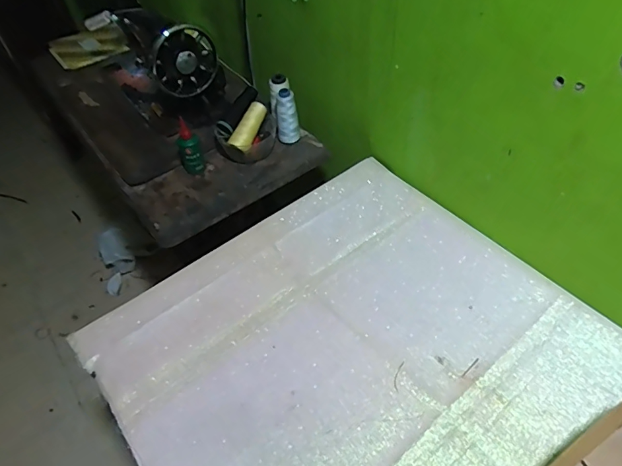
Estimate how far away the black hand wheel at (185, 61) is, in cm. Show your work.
Opposite edges: (184, 24), (184, 98)
True size ≈ 14.2 cm
Size in the image = 98 − 24 = 74 px
Focal length ≈ 450 px
Distance from the camera = focal length × true size / size in the image = 450 × 14.2 / 74 = 86.4 cm
